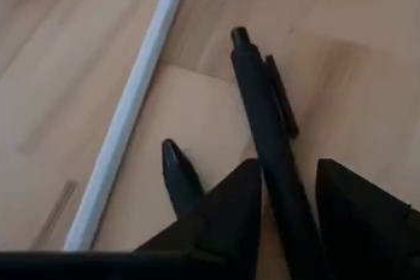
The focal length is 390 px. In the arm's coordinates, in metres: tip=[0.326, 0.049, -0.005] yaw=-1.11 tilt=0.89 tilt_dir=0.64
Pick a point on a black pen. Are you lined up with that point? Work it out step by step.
Black pen: pixel (275, 164)
Spot straight below the gripper: (295, 182)
Gap right in the picture ~ -0.005 m
Gap up in the picture ~ 0.004 m
Picture right, in the arm's axes = (cos(yaw), sin(yaw)) = (cos(-1.11), sin(-1.11)) = (0.445, -0.896)
Picture up, in the arm's axes = (-sin(yaw), cos(yaw)) = (0.896, 0.445)
Move = gap right * picture right + gap up * picture up = -0.005 * (0.445, -0.896) + 0.004 * (0.896, 0.445) = (0.001, 0.006) m
Goal = tip + move = (0.326, 0.049) + (0.001, 0.006) = (0.327, 0.055) m
Distance to move = sqrt(0.001**2 + 0.006**2) = 0.006 m
Lined up (within 0.02 m)? 0.006 < 0.02, so yes
